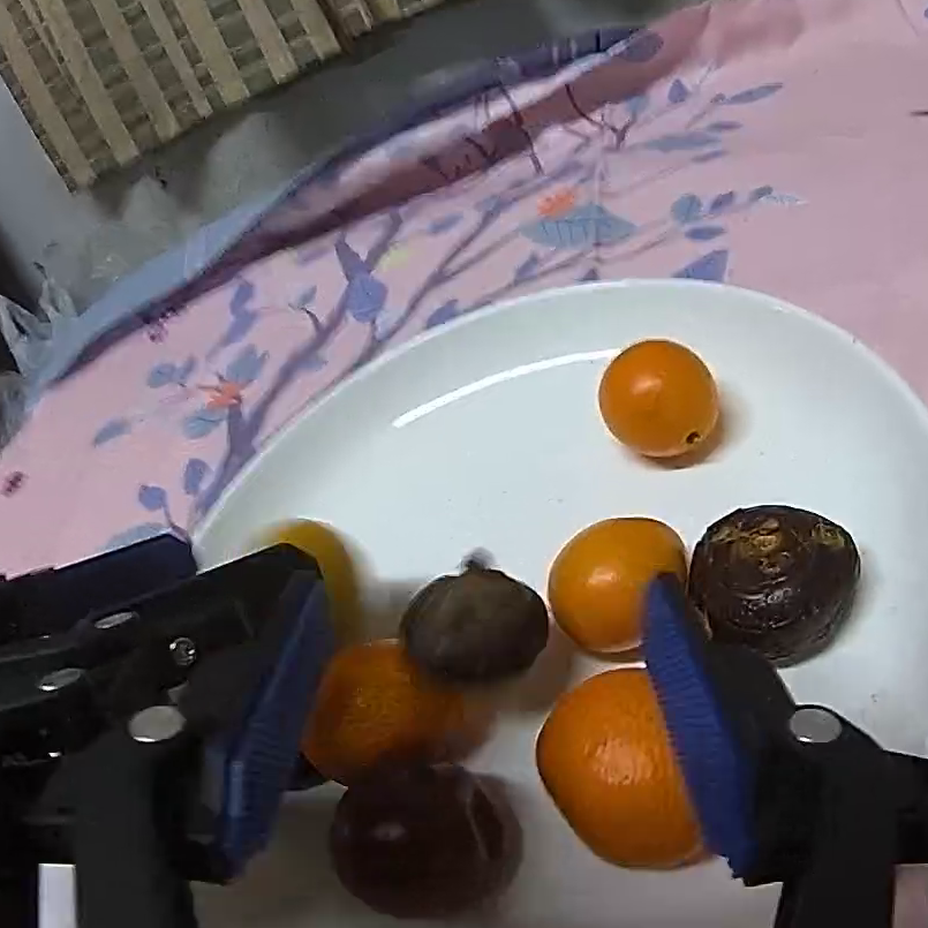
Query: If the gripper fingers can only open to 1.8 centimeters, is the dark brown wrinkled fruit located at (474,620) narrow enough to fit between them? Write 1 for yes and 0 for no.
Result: 0
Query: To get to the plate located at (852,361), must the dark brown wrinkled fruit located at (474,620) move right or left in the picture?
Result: Right.
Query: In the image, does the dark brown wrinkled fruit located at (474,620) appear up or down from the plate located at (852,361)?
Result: Down.
